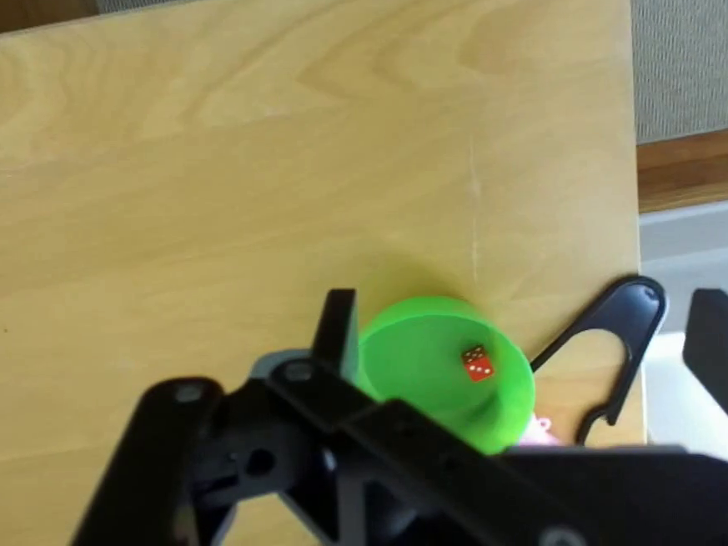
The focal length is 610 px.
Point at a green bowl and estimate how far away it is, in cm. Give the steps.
Pixel: (419, 336)
Edges: (369, 324), (533, 406)
Apparent size = sqrt((533 - 369)^2 + (406 - 324)^2) = 183 px
Physical size ≈ 10.9 cm
Depth = focal length * physical size / apparent size = 610 * 10.9 / 183 = 36.3 cm
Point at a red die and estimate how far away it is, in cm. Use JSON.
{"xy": [474, 357], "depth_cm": 38.0}
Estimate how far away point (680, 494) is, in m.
0.09
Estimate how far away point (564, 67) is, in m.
0.33
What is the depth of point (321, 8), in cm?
32.0
